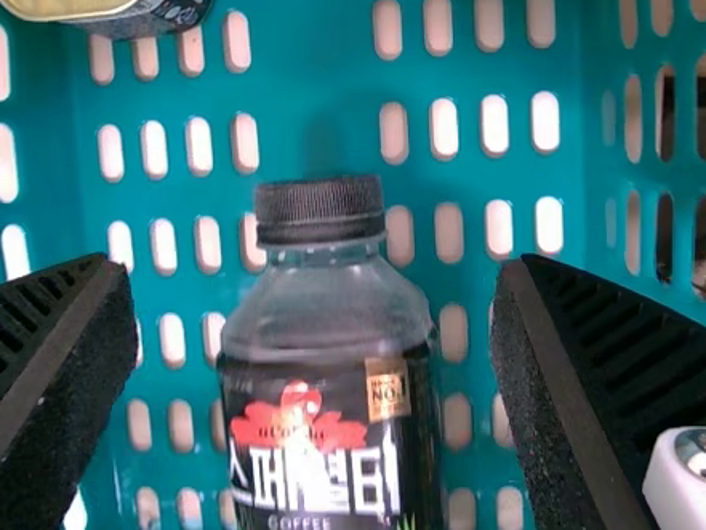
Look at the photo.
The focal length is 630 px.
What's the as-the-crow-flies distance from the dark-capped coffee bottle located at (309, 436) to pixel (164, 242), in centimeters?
10.7 cm

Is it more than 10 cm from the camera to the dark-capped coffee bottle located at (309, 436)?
yes

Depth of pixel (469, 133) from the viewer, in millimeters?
220 mm

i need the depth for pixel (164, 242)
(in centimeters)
24.0 cm

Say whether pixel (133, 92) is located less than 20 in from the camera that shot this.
yes

